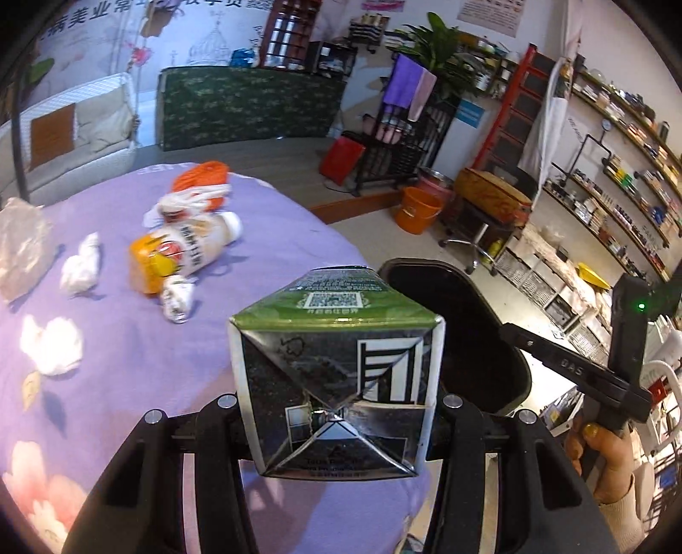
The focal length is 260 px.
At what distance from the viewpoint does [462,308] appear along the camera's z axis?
0.449 meters

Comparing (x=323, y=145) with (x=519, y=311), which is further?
(x=323, y=145)

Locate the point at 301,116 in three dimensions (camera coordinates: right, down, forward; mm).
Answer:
(-430, -1735, 2248)

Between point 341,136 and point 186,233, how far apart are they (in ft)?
5.666

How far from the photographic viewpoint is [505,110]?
1.353 m

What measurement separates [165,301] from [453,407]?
0.240m

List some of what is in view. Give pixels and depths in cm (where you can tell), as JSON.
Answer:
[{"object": "small crumpled wrapper", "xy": [177, 296], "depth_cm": 20.3}, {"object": "table", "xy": [128, 375], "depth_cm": 15.1}, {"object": "black bin", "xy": [469, 324], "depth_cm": 43.3}, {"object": "orange net", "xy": [200, 179]}, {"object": "orange juice bottle", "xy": [183, 252], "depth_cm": 22.5}]

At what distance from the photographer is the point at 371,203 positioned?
1.772m

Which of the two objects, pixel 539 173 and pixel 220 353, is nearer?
pixel 220 353

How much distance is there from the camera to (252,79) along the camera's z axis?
1633 millimetres

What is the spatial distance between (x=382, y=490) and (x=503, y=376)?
30.8cm

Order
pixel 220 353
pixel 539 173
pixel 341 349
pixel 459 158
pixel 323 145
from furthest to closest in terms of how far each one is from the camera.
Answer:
pixel 323 145
pixel 459 158
pixel 539 173
pixel 220 353
pixel 341 349

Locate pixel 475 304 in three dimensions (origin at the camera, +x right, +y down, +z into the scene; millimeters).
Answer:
(233, 33, 421)

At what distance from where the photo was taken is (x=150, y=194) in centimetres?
30.8

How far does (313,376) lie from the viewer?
0.061 metres

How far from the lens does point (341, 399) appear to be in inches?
2.42

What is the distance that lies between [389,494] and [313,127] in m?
2.982

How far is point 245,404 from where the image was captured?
63mm
